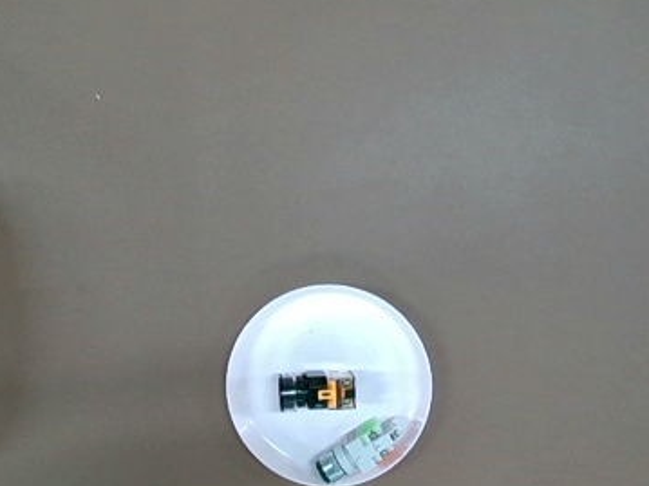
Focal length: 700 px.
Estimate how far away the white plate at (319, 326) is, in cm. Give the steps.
Actual size ≈ 18.5 cm
Opposite edges: (226, 386), (431, 386)
Size in the image = 431 − 226 = 205 px
Distance from the camera = focal length × actual size / size in the image = 700 × 18.5 / 205 = 63.2 cm
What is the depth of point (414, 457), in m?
0.646
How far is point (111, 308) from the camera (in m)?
0.646
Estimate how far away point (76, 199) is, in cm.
64.1
